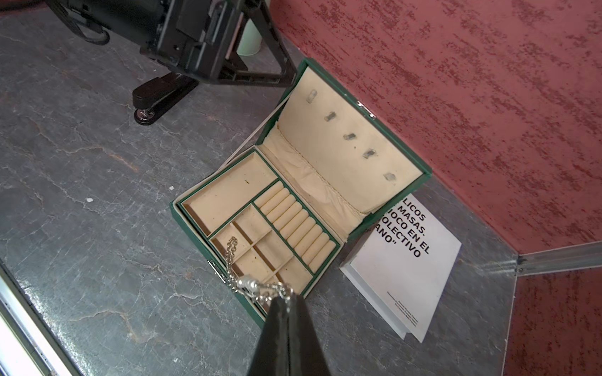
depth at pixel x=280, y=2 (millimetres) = 650
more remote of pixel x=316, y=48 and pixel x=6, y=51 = pixel x=316, y=48
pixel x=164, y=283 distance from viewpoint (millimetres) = 347
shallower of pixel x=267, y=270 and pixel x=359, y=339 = pixel x=267, y=270
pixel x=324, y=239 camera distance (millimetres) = 407
